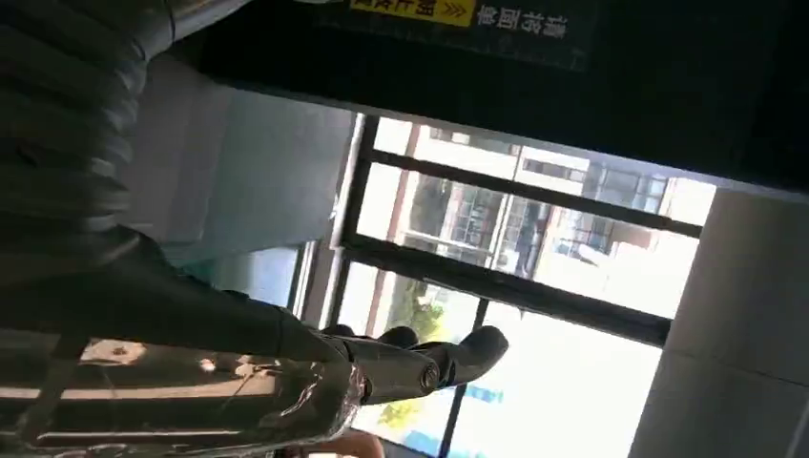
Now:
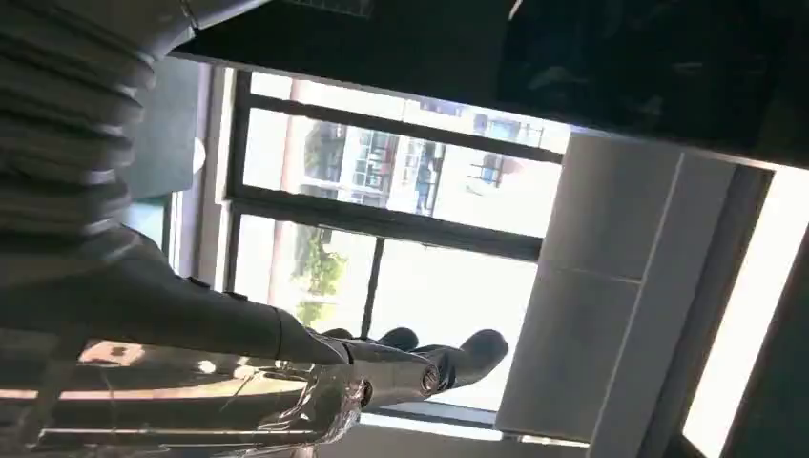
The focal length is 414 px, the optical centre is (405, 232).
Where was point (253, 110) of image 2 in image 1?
[373, 164]
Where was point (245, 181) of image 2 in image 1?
[358, 230]
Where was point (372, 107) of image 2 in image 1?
[485, 165]
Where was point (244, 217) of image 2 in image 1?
[353, 264]
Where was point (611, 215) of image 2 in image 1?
[763, 300]
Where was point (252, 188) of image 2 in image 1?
[363, 237]
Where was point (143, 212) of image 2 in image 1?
[280, 257]
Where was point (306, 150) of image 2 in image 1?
[413, 203]
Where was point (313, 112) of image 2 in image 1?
[425, 167]
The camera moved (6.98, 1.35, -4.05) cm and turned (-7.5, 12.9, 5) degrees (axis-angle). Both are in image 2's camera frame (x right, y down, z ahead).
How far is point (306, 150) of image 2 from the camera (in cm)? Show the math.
Same point in image 1: (413, 203)
Lens distortion: small
With the camera's turn undone = (413, 203) rotated by (7.5, -12.9, -5) degrees = (313, 150)
Parallax in x = 313 - 306 = 7 px, too small to triangulate
Estimated depth ~ 266.0 cm
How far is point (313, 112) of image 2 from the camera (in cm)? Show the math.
Same point in image 1: (425, 167)
Lens distortion: small
With the camera's turn undone = (425, 167) rotated by (7.5, -12.9, -5) degrees = (322, 111)
Parallax in x = 322 - 313 = 9 px, too small to triangulate
Estimated depth ~ 258.7 cm
